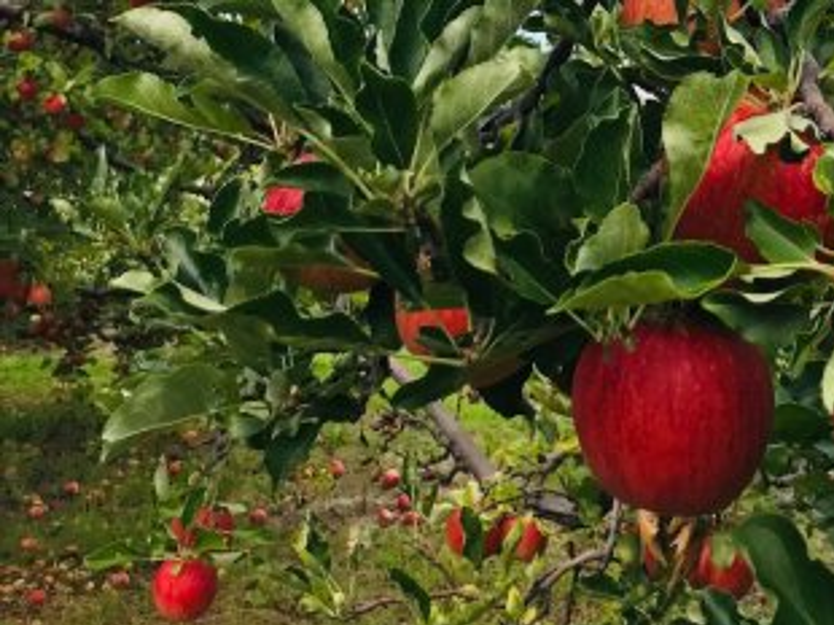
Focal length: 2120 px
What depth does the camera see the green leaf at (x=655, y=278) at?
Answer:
66.3 centimeters.
